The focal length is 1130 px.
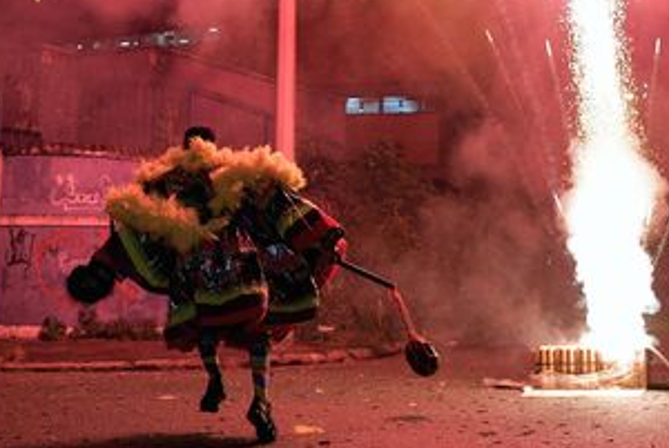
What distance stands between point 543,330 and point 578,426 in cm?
1401

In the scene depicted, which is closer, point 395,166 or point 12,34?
point 395,166

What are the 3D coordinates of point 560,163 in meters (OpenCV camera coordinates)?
(6.04, -1.62, 30.37)

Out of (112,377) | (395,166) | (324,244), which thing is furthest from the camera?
(395,166)

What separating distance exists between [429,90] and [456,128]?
3.28m

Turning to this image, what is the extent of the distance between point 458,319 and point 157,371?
11581 millimetres

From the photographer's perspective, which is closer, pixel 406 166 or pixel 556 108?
pixel 406 166

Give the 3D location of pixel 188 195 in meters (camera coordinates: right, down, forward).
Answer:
(-0.95, -0.19, 7.32)

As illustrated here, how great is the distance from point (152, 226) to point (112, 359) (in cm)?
692

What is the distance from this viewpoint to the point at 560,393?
10235 millimetres

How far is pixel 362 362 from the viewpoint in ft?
46.5

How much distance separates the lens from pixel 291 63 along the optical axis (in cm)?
1449

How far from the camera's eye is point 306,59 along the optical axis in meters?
31.9

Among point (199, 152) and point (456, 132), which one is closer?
point (199, 152)

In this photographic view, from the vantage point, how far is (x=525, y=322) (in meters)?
23.2

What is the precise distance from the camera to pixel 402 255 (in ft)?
74.0

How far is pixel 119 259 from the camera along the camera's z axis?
7.26 meters

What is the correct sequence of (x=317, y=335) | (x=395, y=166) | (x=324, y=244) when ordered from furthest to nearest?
(x=395, y=166), (x=317, y=335), (x=324, y=244)

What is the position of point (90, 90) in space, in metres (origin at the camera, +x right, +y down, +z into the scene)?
(-5.59, -3.06, 25.46)

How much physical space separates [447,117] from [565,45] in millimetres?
9695

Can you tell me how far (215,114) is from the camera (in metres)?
27.9

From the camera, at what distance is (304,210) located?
7364 millimetres

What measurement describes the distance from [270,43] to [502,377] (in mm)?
18858
